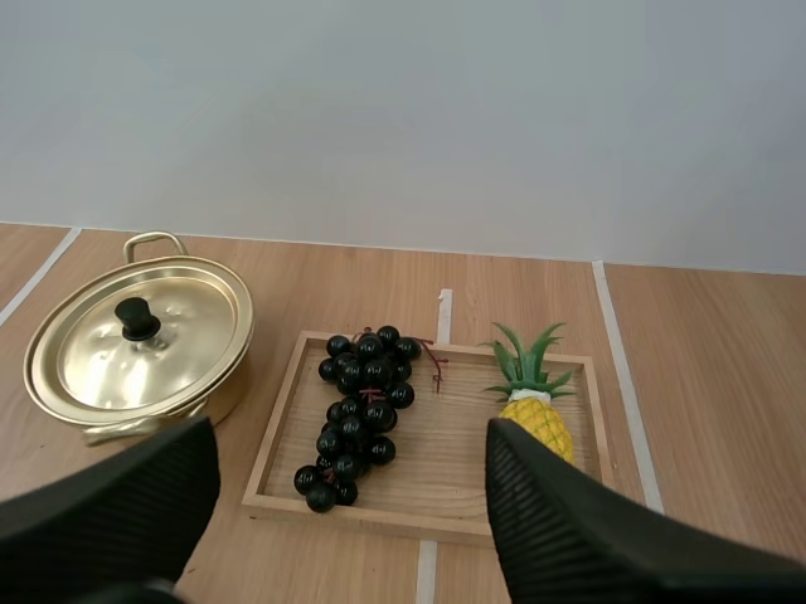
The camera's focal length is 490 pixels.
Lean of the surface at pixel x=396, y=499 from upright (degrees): 89
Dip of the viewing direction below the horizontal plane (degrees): 47
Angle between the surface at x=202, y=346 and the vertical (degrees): 84
